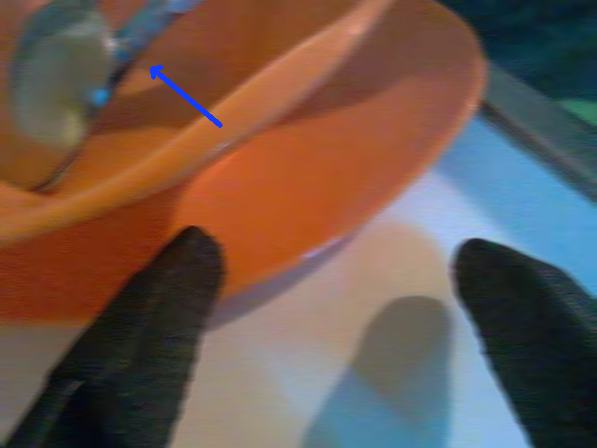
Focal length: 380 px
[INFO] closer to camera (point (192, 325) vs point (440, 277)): Point (192, 325).
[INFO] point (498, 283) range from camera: 83 mm.
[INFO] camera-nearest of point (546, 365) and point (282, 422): Point (546, 365).
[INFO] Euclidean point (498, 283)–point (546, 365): 21 mm.
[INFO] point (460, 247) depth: 98 mm.
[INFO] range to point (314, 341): 104 mm.
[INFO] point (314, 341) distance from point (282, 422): 22 mm.
